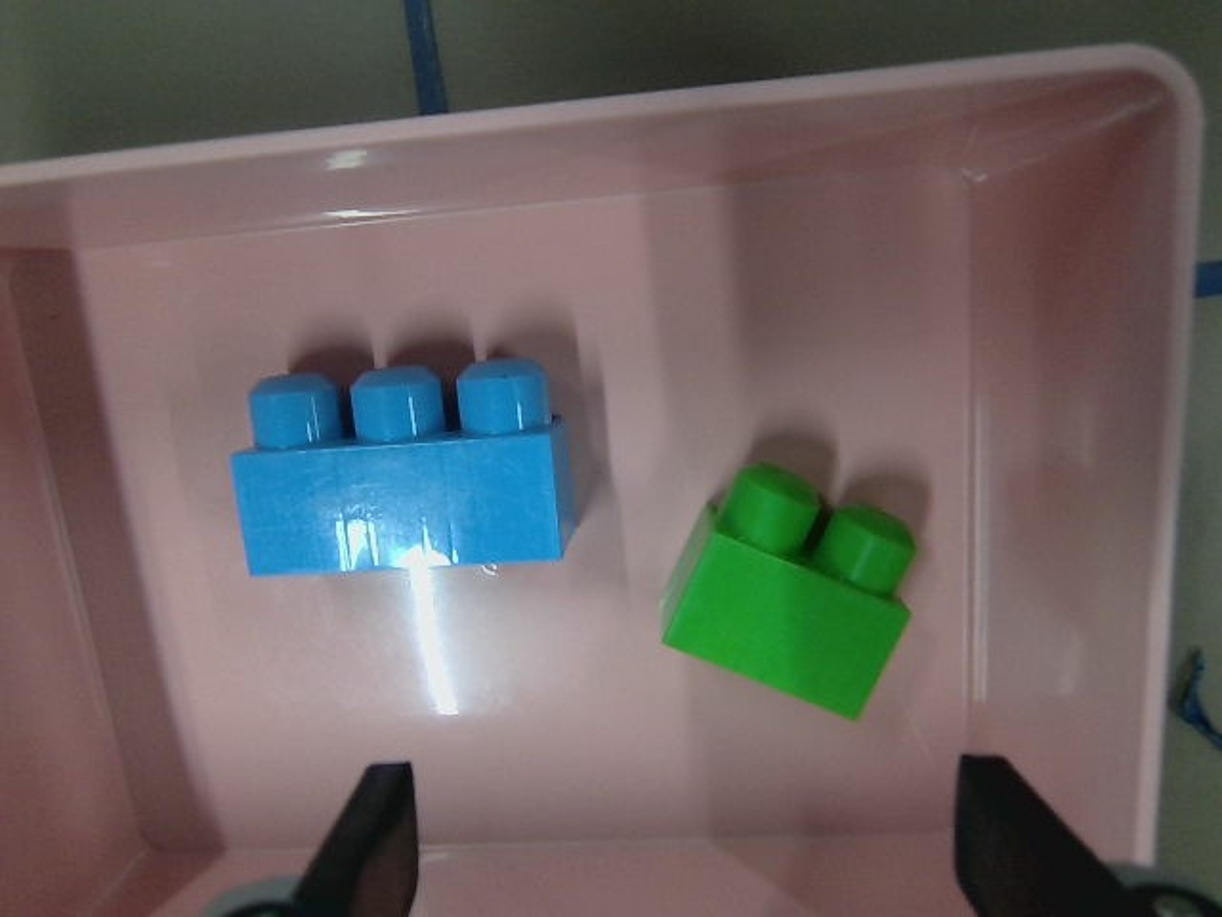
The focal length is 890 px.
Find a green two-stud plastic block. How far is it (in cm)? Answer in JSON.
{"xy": [783, 600], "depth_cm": 25.3}
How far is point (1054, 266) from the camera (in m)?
0.212
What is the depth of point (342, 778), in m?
0.320
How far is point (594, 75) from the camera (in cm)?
25.9
